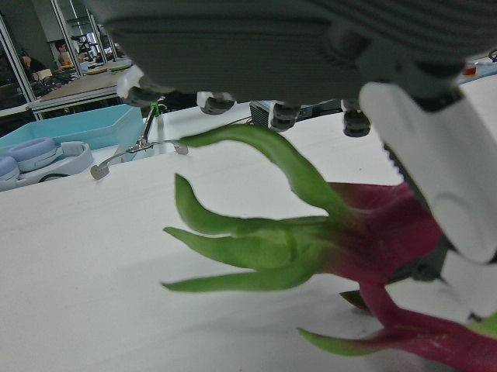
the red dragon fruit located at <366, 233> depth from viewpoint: 0.16 metres
